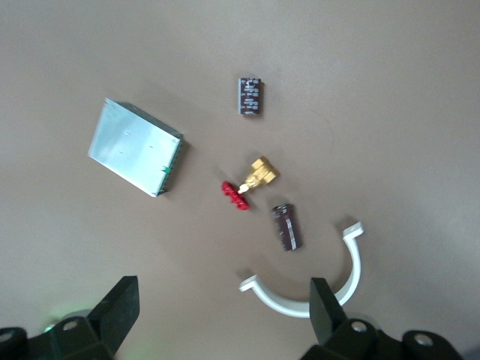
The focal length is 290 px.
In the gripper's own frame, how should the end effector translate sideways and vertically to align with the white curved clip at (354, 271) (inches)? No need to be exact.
Move 6 in to the right and 3 in down.
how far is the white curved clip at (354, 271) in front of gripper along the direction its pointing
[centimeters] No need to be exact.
About 22 cm along the axis.
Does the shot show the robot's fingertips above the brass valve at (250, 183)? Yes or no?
No.
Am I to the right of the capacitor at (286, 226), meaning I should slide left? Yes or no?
No
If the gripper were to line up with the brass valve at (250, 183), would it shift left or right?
My answer: right.
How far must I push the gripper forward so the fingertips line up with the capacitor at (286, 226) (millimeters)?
239 mm forward.
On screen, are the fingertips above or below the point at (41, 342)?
The fingertips appear above the point at (41, 342) in the shot.
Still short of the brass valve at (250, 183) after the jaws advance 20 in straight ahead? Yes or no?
No
